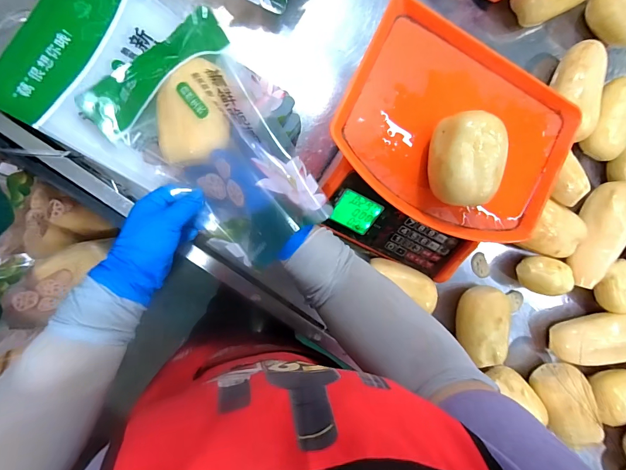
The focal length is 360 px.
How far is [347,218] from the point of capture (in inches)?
19.05

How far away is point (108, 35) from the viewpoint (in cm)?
42.1

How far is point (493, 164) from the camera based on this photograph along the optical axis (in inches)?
14.73

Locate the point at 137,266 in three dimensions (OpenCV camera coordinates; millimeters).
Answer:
(-173, 30, 352)

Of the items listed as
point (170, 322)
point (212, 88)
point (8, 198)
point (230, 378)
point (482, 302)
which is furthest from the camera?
point (170, 322)

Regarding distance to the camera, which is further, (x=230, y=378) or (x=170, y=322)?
(x=170, y=322)

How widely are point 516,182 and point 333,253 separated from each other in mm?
266

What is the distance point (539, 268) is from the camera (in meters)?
0.54

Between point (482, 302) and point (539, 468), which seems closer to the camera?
point (539, 468)

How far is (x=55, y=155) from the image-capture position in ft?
1.41

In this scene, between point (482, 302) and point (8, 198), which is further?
point (482, 302)

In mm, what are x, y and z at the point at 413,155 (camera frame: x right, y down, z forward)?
(120, -95, 418)

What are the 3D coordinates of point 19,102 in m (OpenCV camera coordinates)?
(-0.337, -0.153, 0.402)

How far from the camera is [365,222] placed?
1.596ft

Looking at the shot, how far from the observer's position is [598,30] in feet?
1.81

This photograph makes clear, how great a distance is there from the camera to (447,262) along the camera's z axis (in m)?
0.50

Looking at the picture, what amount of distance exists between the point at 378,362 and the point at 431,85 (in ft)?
1.06

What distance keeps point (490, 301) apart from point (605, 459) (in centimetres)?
42.5

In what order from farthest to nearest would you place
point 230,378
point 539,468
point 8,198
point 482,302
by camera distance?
point 482,302, point 8,198, point 230,378, point 539,468

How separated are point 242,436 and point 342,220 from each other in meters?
0.31

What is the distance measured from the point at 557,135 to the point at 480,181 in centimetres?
17.4

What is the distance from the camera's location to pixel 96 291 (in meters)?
0.34

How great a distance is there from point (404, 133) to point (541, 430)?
0.31 metres
